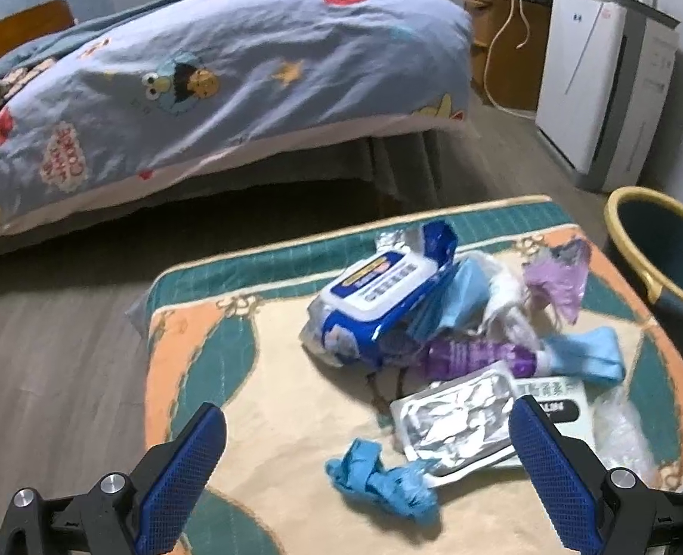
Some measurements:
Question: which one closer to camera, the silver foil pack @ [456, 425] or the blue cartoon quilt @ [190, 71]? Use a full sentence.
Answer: The silver foil pack @ [456, 425] and the blue cartoon quilt @ [190, 71] differ in depth, and the closer of them is the silver foil pack.

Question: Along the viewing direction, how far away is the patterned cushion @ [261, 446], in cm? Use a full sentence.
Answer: The patterned cushion @ [261, 446] appears at a camera distance of 25.4 cm.

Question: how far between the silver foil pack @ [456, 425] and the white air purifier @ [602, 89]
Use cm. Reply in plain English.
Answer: Straight-line distance, the silver foil pack @ [456, 425] to the white air purifier @ [602, 89]: 94.3 cm.

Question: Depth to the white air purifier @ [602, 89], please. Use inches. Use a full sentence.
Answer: The camera is separated from the white air purifier @ [602, 89] by 26.4 in.

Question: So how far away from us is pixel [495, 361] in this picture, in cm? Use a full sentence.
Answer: The distance from the camera to pixel [495, 361] is 25.9 cm.

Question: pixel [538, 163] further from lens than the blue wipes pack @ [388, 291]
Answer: yes

